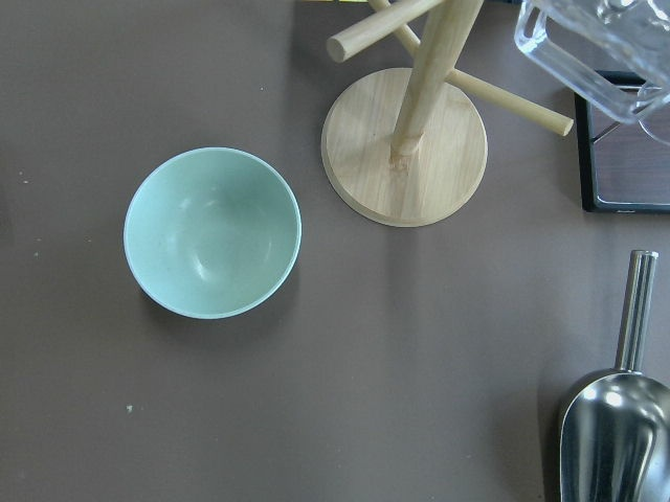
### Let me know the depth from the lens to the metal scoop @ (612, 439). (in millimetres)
I'd estimate 379 millimetres.

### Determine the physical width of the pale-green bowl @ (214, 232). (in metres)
0.134 metres, roughly.

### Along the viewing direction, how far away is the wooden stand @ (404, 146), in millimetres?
410 millimetres, roughly.

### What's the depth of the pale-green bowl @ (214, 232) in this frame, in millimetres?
Looks like 416 millimetres.

